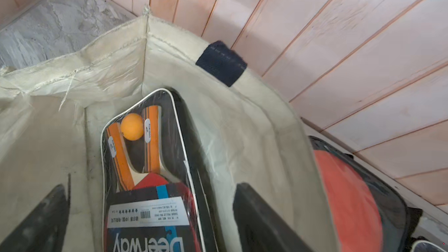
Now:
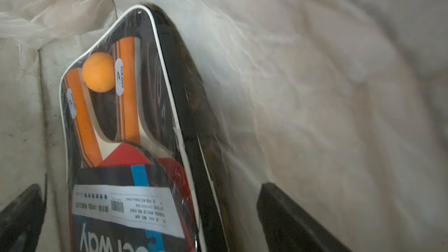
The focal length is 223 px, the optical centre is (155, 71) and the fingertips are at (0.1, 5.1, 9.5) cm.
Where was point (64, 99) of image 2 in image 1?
[105, 144]
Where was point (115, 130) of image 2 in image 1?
[142, 165]
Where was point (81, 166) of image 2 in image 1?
[117, 191]
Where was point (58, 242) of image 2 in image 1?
out of view
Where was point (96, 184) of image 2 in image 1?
[129, 202]
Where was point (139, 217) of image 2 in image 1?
[161, 218]
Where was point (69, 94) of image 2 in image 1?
[110, 140]
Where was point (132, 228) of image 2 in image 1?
[156, 227]
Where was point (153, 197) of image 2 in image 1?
[170, 204]
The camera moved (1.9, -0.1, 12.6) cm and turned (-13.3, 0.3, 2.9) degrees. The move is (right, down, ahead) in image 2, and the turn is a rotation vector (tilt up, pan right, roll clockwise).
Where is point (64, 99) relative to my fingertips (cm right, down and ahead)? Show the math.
Match in image 1: (105, 144)
Lens distortion: small
With the camera's turn undone = (105, 144) rotated by (13.3, -0.3, -2.9) degrees = (108, 92)
Shift in x = 108 − 64 = 44 px
Pixels from centre = 108 − 155 = -47 px
Depth = (focal length × move right − pixels from centre × move ahead) / shift = (223 × 1.9 − (-47) × 12.6) / 44 = (423.7 − (-592.2)) / 44 = 1015.9 / 44 = 23.1 cm
Right of the camera ≈ -9.5 cm
Down from the camera ≈ 2.7 cm
From the fingertips = (right, down, depth) − fingertips = (-9.5, 2.7, 23.1) − (0.1, 5.1, 9.5) = (-9.6, -2.4, 13.6) cm
If I closed now, would that point be between the fingertips? no
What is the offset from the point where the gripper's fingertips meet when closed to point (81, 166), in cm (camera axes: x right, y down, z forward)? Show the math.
Match in image 1: (117, 191)
Lens distortion: small
With the camera's turn undone = (117, 191) rotated by (13.3, -0.3, -2.9) degrees = (124, 132)
Shift in x = 124 − 81 = 43 px
Pixels from centre = 124 − 155 = -31 px
Depth = (focal length × move right − pixels from centre × move ahead) / shift = (223 × 1.9 − (-31) × 12.6) / 43 = (423.7 − (-390.6)) / 43 = 814.3 / 43 = 18.9 cm
Right of the camera ≈ -6.3 cm
Down from the camera ≈ 7.6 cm
From the fingertips = (right, down, depth) − fingertips = (-6.3, 7.6, 18.9) − (0.1, 5.1, 9.5) = (-6.4, 2.5, 9.4) cm
If I closed now, would that point be between the fingertips? no
